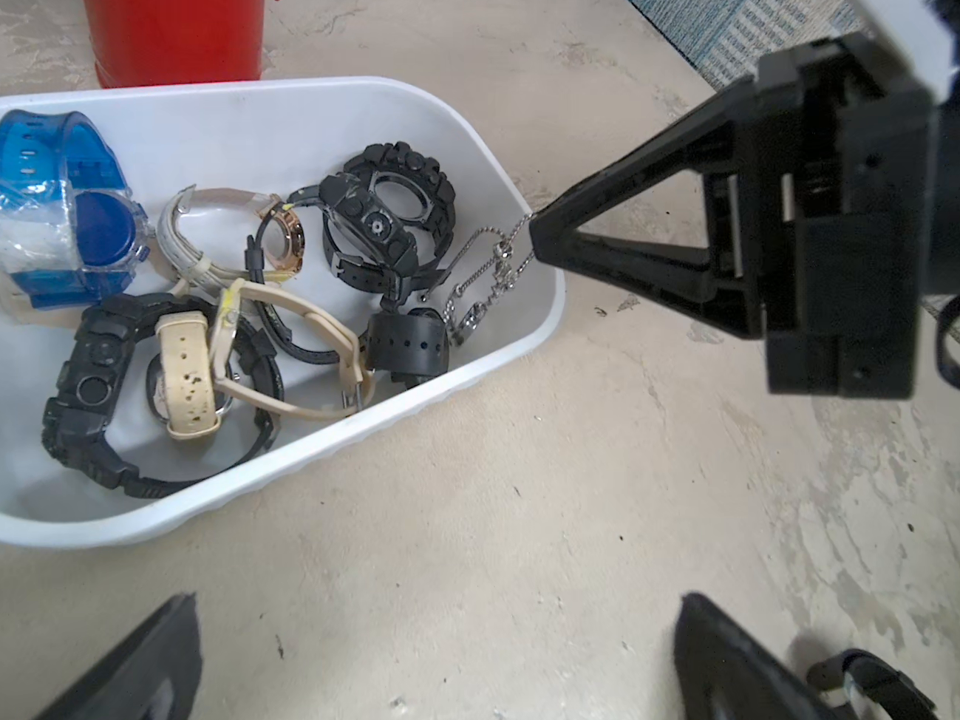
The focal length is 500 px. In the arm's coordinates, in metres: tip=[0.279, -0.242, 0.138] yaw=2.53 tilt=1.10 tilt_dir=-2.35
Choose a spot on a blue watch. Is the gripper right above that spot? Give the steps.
Blue watch: pixel (67, 225)
Spot straight below the gripper: (341, 656)
Gap right in the picture ≈ -0.110 m
Gap up in the picture ≈ 0.103 m
Picture right, in the arm's axes = (cos(yaw), sin(yaw)) = (cos(2.53), sin(2.53)) = (-0.819, 0.574)
Picture up, in the arm's axes = (-sin(yaw), cos(yaw)) = (-0.574, -0.819)
Move = gap right * picture right + gap up * picture up = -0.110 * (-0.819, 0.574) + 0.103 * (-0.574, -0.819) = (0.031, -0.147) m
Goal = tip + move = (0.279, -0.242) + (0.031, -0.147) = (0.310, -0.389) m
Distance to move = sqrt(0.031^2 + (-0.147)^2) = 0.150 m
Lined up (within 0.02 m)? 0.150 >= 0.02, so no
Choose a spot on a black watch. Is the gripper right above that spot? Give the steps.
Black watch: pixel (116, 323)
Spot straight below the gripper: (341, 656)
Gap right in the picture ≈ -0.094 m
Gap up in the picture ≈ 0.085 m
Picture right, in the arm's axes = (cos(yaw), sin(yaw)) = (cos(2.53), sin(2.53)) = (-0.819, 0.574)
Picture up, in the arm's axes = (-sin(yaw), cos(yaw)) = (-0.574, -0.819)
Move = gap right * picture right + gap up * picture up = -0.094 * (-0.819, 0.574) + 0.085 * (-0.574, -0.819) = (0.028, -0.124) m
Goal = tip + move = (0.279, -0.242) + (0.028, -0.124) = (0.307, -0.366) m
Distance to move = sqrt(0.028^2 + (-0.124)^2) = 0.127 m
Lined up (within 0.02 m)? 0.127 >= 0.02, so no
